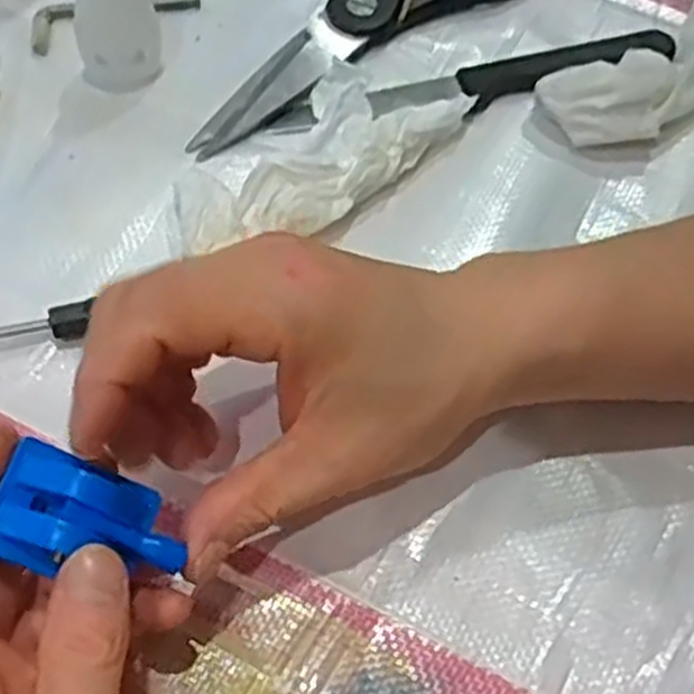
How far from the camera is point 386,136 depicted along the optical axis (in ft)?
1.23

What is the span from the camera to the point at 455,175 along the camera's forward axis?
40.4 centimetres

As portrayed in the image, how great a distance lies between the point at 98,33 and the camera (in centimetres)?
38.4

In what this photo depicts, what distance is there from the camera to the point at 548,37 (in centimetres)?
43.9

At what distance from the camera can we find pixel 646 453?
0.33 meters

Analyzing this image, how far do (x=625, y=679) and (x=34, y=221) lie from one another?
0.28 metres

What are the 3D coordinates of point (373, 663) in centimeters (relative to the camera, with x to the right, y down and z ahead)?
(0.8, 10.4, 28.3)

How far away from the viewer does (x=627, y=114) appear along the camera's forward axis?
394mm

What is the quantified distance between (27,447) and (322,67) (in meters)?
0.23

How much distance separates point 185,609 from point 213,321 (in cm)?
8.6

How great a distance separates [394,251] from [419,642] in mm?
195

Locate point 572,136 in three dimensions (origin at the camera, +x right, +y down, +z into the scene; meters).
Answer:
(0.092, -0.086, 0.396)

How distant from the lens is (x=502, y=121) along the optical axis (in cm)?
40.3

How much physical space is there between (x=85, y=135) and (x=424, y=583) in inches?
9.37

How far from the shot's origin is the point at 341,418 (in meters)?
0.25

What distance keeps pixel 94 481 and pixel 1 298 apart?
5.45 inches

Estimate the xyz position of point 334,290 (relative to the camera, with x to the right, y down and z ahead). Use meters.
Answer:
(-0.004, -0.014, 0.240)

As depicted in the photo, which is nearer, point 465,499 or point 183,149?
point 465,499

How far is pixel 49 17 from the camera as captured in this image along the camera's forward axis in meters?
0.41
